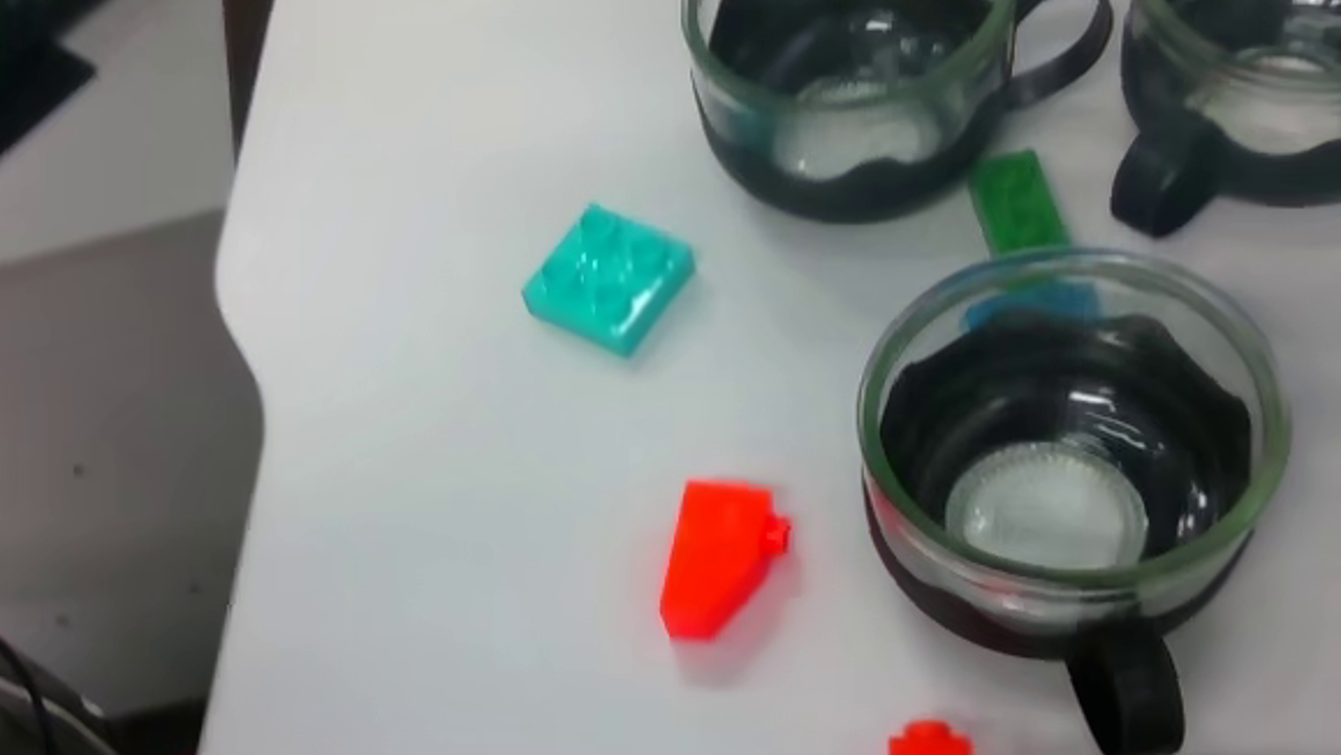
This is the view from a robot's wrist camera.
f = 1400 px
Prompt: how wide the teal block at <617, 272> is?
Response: 1.2 in

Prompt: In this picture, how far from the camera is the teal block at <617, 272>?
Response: 13.5 in

